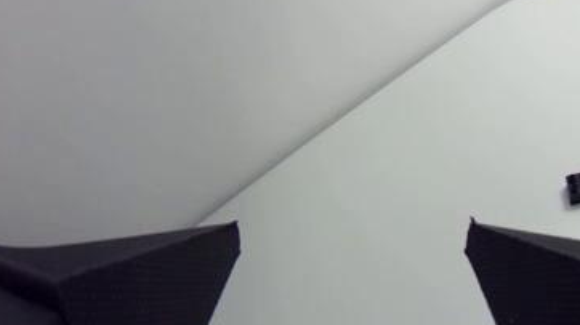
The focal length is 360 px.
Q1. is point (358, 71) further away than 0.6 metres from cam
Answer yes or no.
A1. Yes

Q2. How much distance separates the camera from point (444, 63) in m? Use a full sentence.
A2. In camera coordinates, point (444, 63) has a depth of 0.693 metres.

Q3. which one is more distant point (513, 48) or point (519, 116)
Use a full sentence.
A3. Of point (513, 48) and point (519, 116), the one with the larger depth is point (513, 48).

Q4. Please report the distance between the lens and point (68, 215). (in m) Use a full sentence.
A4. Point (68, 215) has a depth from the camera of 0.703 metres.

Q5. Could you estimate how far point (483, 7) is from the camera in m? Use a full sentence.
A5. The distance from the camera to point (483, 7) is 0.755 metres.

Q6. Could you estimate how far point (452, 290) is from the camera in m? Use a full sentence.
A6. Seen from the camera, point (452, 290) lies at a depth of 0.354 metres.

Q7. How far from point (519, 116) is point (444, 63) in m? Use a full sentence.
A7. Measured in 3D, the distance from point (444, 63) to point (519, 116) is 0.269 metres.

